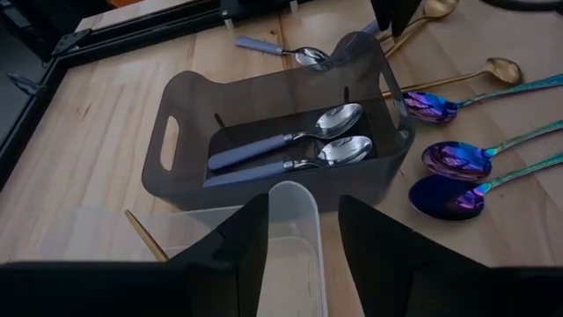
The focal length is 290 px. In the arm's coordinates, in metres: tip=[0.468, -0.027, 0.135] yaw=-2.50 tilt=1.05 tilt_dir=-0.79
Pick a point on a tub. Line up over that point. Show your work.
Tub: pixel (295, 202)
Spot straight below the gripper: (338, 297)
Gap right in the picture ≈ -0.019 m
Gap up in the picture ≈ 0.051 m
Picture right, in the arm's axes = (cos(yaw), sin(yaw)) = (cos(-2.50), sin(-2.50)) = (-0.801, -0.598)
Picture up, in the arm's axes = (-sin(yaw), cos(yaw)) = (0.598, -0.801)
Move = gap right × picture right + gap up × picture up = -0.019 × (-0.801, -0.598) + 0.051 × (0.598, -0.801) = (0.046, -0.029) m
Target = tip + move = (0.468, -0.027) + (0.046, -0.029) = (0.514, -0.056) m
Distance to move = √(0.046² + (-0.029)²) = 0.054 m
Lined up to begin with (within 0.02 m)? 0.054 ≥ 0.02, so no
